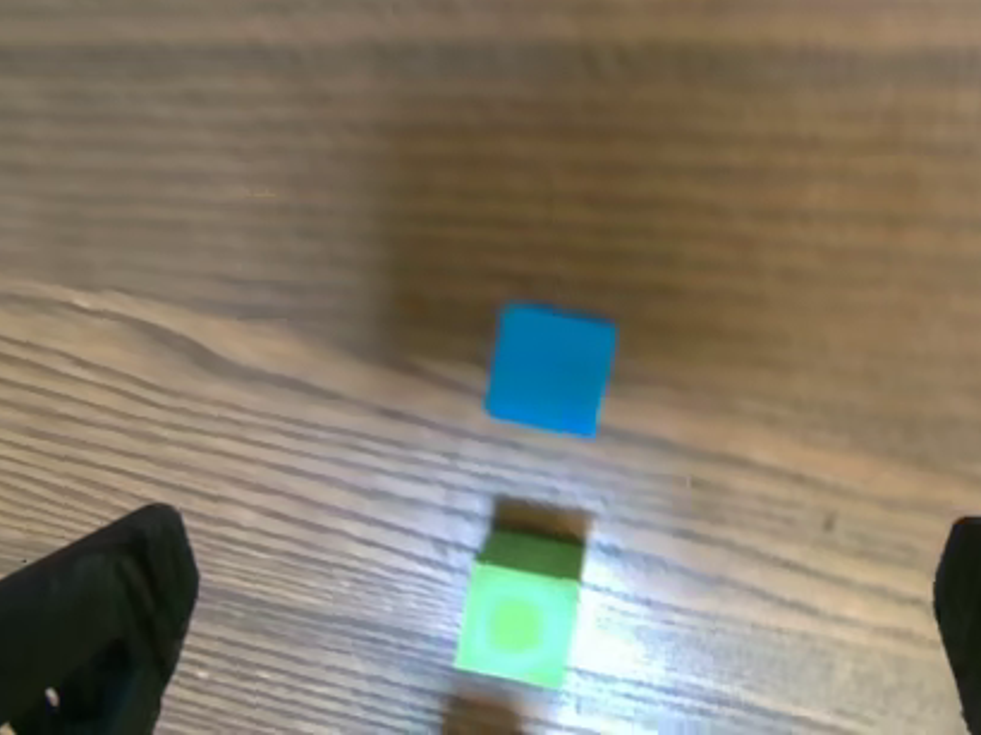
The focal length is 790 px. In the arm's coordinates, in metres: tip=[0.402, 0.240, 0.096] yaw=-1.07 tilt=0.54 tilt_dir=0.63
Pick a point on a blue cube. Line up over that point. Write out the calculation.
Blue cube: pixel (551, 372)
Spot straight below the gripper: (594, 445)
Offset right in the image ≈ -0.010 m
Offset up in the image ≈ 0.019 m
Image right, in the arm's axes = (cos(yaw), sin(yaw)) = (cos(-1.07), sin(-1.07)) = (0.480, -0.877)
Image up, in the arm's axes = (-sin(yaw), cos(yaw)) = (0.877, 0.480)
Move = offset right * image right + offset up * image up = -0.010 * (0.480, -0.877) + 0.019 * (0.877, 0.480) = (0.012, 0.018) m
Goal = tip + move = (0.402, 0.240) + (0.012, 0.018) = (0.414, 0.258) m
Length of the move = sqrt(0.012^2 + 0.018^2) = 0.022 m
Lined up to begin with (within 0.02 m)? 0.022 >= 0.02, so no
